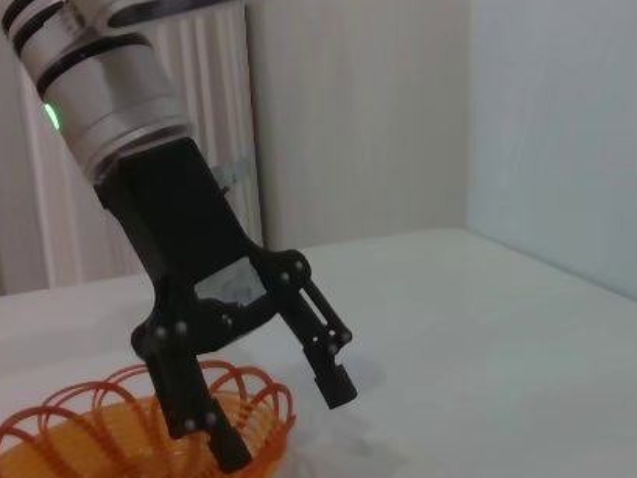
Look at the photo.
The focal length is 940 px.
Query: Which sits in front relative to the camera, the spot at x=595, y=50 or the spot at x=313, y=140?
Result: the spot at x=595, y=50
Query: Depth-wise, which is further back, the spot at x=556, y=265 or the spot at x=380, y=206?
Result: the spot at x=380, y=206
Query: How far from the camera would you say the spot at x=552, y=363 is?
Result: about 56.8 centimeters
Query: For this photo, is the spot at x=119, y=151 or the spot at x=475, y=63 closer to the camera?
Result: the spot at x=119, y=151
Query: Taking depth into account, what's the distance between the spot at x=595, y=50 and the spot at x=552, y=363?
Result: about 24.3 centimeters
